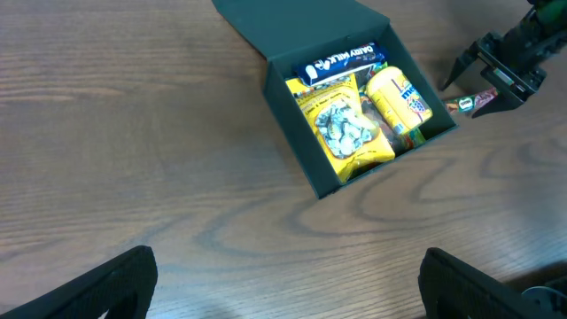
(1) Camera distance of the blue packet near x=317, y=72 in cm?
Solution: about 40.1 centimeters
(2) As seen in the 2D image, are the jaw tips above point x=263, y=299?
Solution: yes
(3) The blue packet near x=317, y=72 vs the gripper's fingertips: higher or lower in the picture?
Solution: higher
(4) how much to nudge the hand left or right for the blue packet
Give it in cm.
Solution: right by 4.5 centimeters
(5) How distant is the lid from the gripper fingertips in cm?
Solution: about 44.3 centimeters
